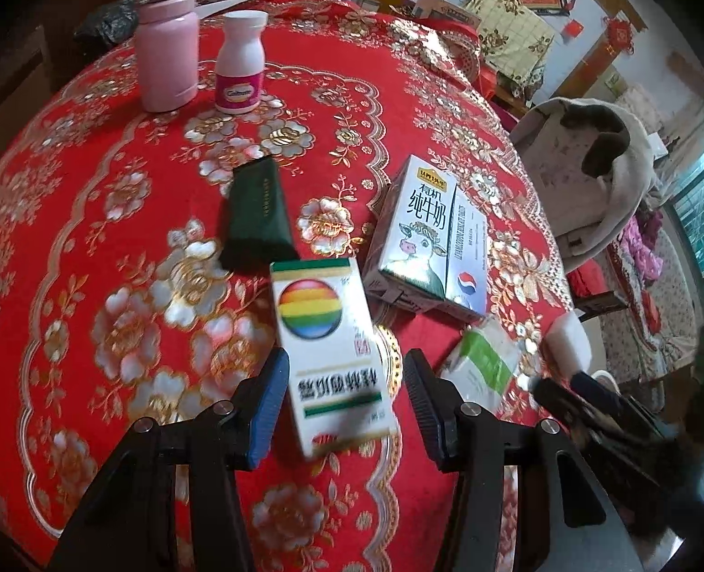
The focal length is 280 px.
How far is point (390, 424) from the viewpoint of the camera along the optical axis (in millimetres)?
131

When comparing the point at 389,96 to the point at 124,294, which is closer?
the point at 124,294

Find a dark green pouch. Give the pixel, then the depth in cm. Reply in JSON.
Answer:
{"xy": [256, 216], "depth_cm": 16.0}

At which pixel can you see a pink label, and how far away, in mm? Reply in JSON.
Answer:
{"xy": [239, 92], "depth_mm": 203}

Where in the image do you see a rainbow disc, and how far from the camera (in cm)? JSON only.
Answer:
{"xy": [310, 309], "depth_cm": 14.3}

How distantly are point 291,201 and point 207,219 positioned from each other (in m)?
0.064

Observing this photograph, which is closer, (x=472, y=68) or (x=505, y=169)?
(x=505, y=169)

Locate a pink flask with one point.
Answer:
(167, 59)

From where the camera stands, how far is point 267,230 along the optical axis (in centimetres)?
15.7

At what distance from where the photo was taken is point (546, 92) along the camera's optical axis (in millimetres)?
1887

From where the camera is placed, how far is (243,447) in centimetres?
6.5

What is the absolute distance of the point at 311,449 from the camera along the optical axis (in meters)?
0.116

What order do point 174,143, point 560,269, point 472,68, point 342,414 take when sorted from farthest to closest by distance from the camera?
1. point 472,68
2. point 560,269
3. point 174,143
4. point 342,414

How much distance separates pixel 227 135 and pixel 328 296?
186mm

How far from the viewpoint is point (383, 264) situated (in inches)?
6.19

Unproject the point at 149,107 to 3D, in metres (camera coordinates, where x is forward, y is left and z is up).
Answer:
(0.194, 0.213, 0.190)

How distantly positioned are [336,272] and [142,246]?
5.34 inches

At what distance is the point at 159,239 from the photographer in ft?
0.518

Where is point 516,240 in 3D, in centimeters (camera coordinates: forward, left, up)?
(27.4, -18.4, 5.1)

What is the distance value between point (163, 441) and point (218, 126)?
0.854ft

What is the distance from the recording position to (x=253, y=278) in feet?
0.556
